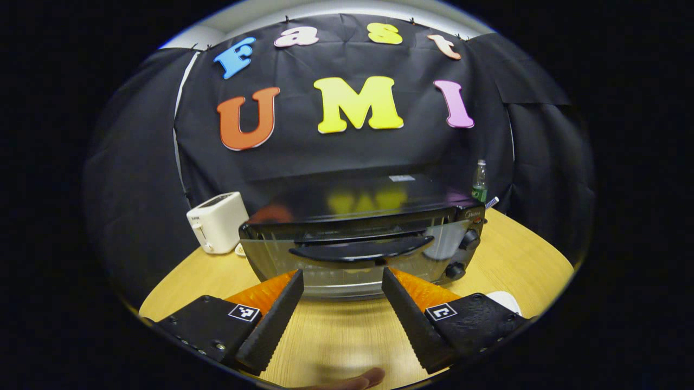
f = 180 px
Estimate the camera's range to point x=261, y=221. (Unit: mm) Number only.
188
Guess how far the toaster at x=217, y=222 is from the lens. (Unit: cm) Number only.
36.7
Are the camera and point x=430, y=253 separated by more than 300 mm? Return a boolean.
false
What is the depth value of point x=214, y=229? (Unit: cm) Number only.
35.8
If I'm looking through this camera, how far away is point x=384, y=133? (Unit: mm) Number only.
588
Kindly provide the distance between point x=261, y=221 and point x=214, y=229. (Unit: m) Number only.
0.305
